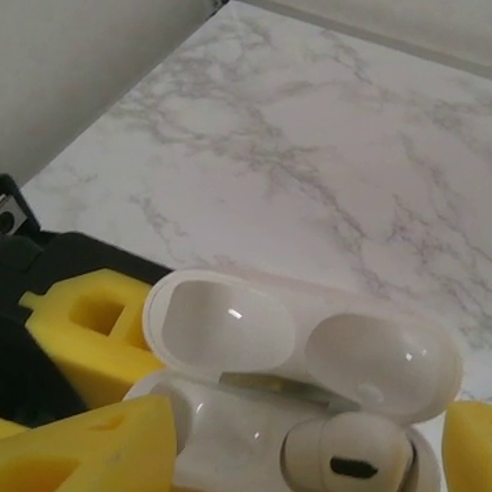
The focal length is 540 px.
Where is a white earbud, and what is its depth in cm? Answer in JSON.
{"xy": [350, 458], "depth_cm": 9.0}
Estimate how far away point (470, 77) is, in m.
0.60
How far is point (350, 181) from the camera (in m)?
0.55
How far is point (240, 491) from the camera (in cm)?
9.1
